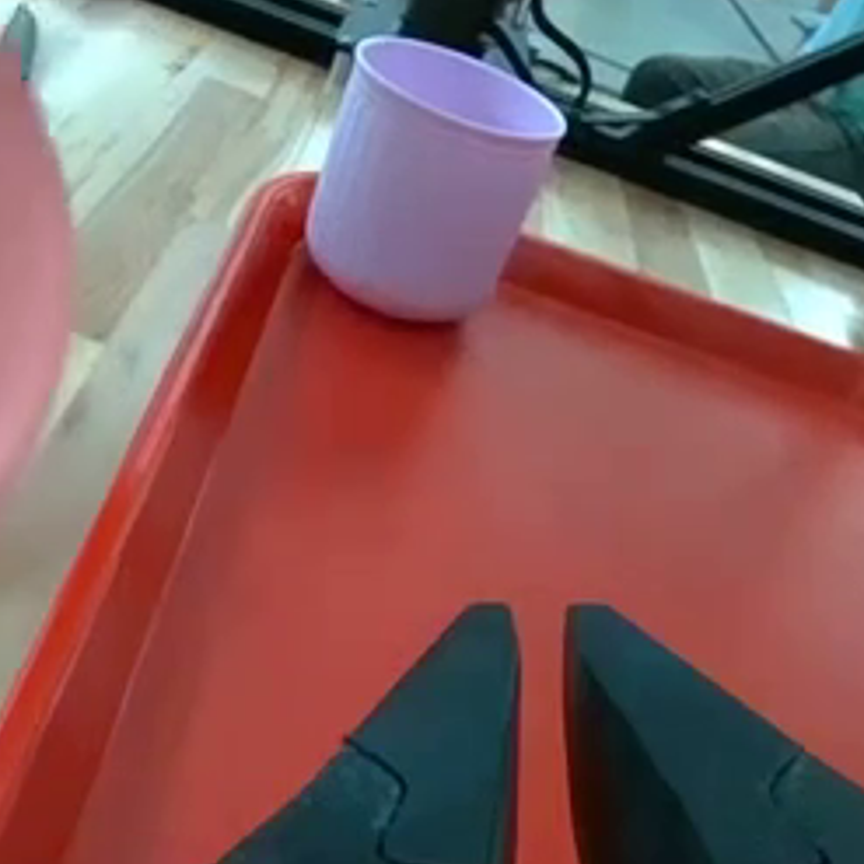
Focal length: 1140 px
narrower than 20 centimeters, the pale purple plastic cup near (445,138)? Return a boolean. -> true
